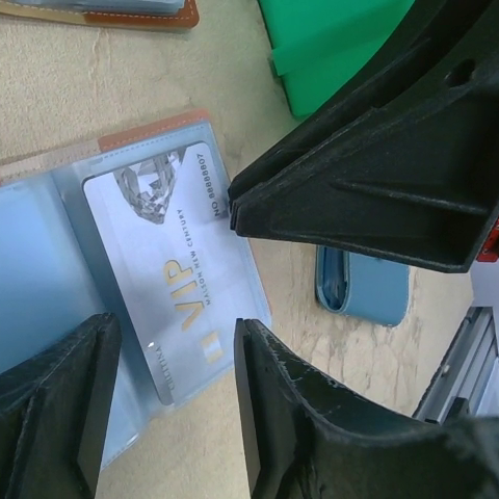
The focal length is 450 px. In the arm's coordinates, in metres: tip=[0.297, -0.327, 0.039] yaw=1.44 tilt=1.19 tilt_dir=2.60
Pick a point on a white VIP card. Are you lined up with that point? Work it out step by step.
White VIP card: pixel (181, 260)
Where the gripper would land if lowered straight down: (148, 326)
Offset right in the picture ≈ 0.010 m
Offset up in the picture ≈ 0.024 m
Picture right, in the arm's axes = (cos(yaw), sin(yaw)) = (cos(1.44), sin(1.44)) = (0.130, 0.991)
Picture up, in the arm's axes = (-sin(yaw), cos(yaw)) = (-0.991, 0.130)
Move = offset right × picture right + offset up × picture up = 0.010 × (0.130, 0.991) + 0.024 × (-0.991, 0.130) = (-0.022, 0.013) m
Goal = tip + move = (0.297, -0.327) + (-0.022, 0.013) = (0.275, -0.314) m
Distance to move = √((-0.022)² + 0.013²) = 0.026 m
Lined up (within 0.02 m)? 0.026 ≥ 0.02, so no
